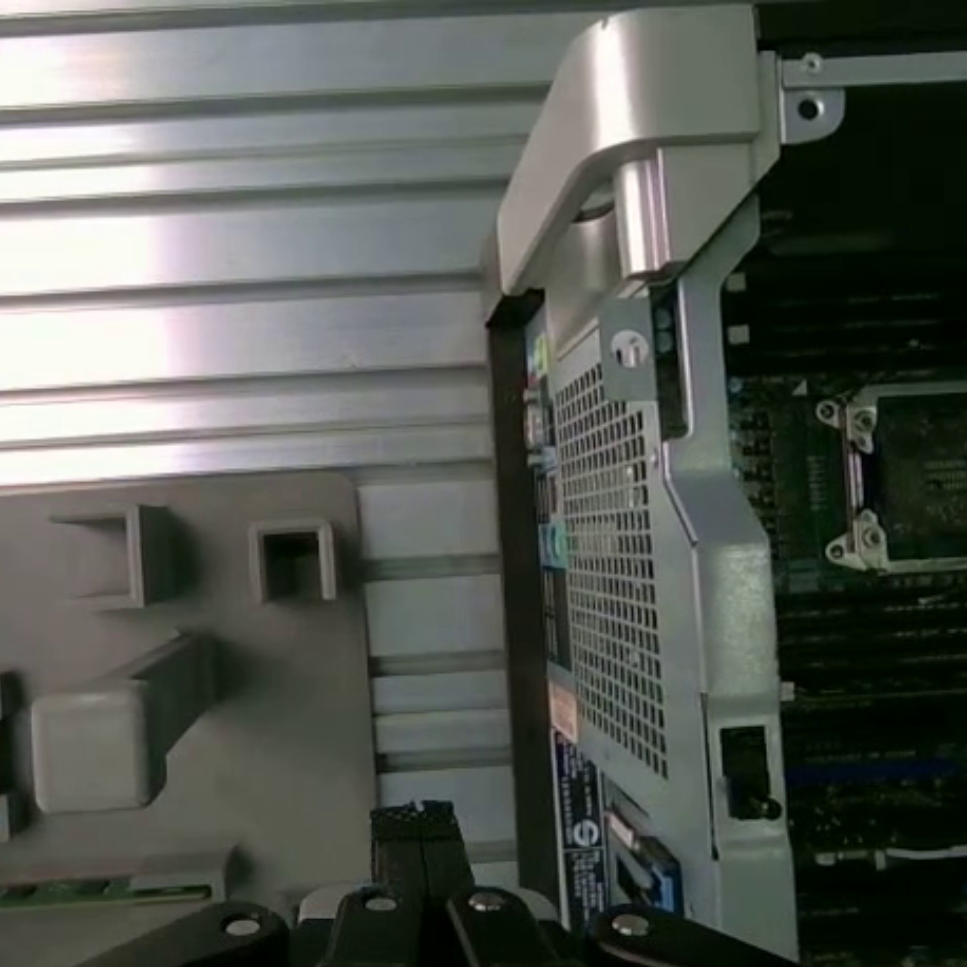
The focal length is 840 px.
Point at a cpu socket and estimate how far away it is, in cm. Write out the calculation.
Position in the image: (944, 459)
Endpoints: (927, 382), (938, 571)
Size in the image = √((938 − 927)² + (571 − 382)²) = 189 px
Actual size ≈ 7.6 cm
Depth = focal length × actual size ÷ size in the image = 840 × 7.6 ÷ 189 = 33.8 cm
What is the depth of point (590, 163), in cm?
19.3
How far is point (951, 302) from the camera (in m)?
0.331
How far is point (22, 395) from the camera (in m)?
0.349
